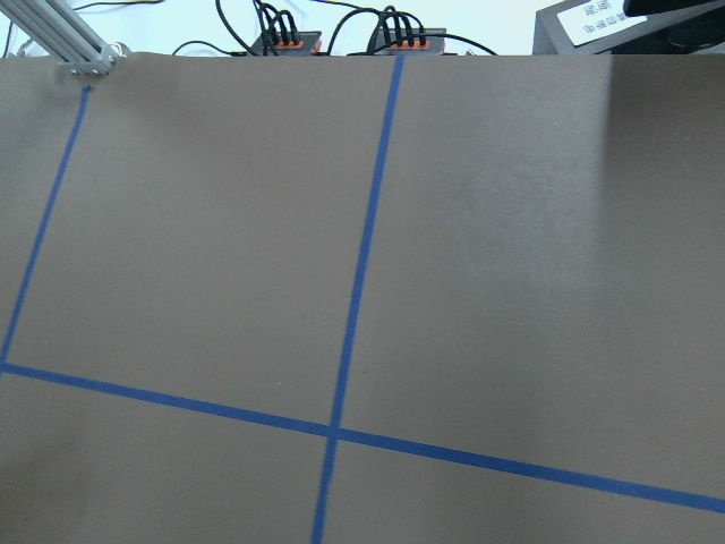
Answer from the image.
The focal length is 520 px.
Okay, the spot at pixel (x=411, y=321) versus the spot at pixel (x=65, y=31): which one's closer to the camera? spot at pixel (x=411, y=321)
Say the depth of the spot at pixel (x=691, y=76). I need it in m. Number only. 0.497
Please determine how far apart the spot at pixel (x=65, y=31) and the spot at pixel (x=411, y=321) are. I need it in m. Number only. 0.539
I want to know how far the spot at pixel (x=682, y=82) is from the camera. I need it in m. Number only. 0.497
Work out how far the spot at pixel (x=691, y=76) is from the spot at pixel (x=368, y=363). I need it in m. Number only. 0.410
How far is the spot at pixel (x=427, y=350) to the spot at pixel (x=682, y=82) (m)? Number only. 0.354
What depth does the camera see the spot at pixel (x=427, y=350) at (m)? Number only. 0.473
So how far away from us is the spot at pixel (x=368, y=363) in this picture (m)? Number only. 0.481
